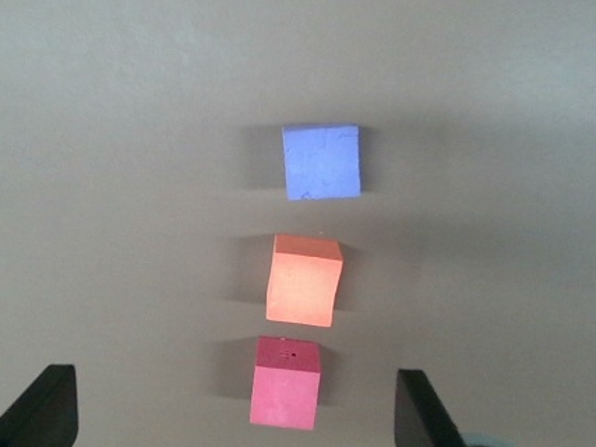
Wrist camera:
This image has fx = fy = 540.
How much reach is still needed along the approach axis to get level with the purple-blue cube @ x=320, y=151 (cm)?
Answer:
29.4 cm
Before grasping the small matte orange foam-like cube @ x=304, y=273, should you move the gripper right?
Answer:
Yes
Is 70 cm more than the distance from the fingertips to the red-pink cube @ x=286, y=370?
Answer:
Yes
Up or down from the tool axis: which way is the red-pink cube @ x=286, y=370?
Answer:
Down
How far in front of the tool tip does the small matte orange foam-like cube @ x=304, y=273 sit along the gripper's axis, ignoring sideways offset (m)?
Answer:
0.306 m
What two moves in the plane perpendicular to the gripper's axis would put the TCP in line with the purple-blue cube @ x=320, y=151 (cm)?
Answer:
5.1 cm right, then 7.4 cm up
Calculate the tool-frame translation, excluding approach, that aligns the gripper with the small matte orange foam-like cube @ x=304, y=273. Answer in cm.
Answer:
3.9 cm right, then 3.2 cm down
